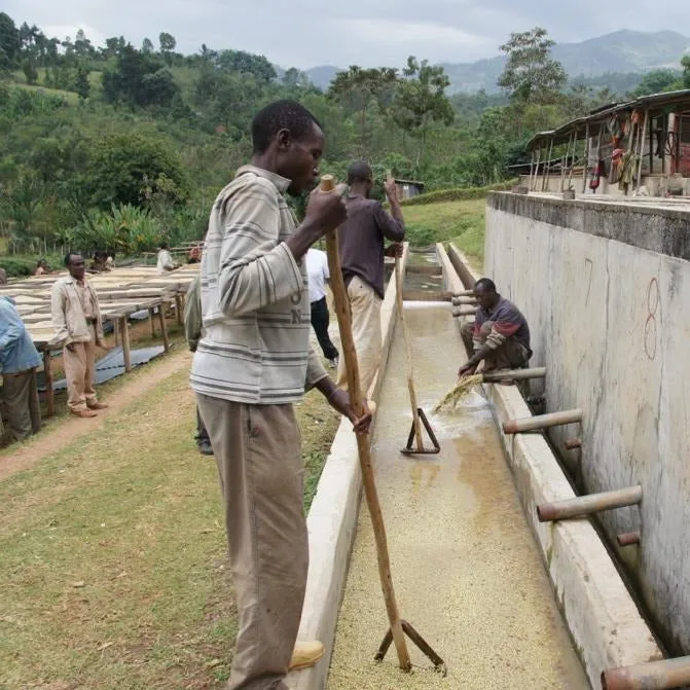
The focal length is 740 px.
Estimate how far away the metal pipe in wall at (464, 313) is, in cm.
873.4
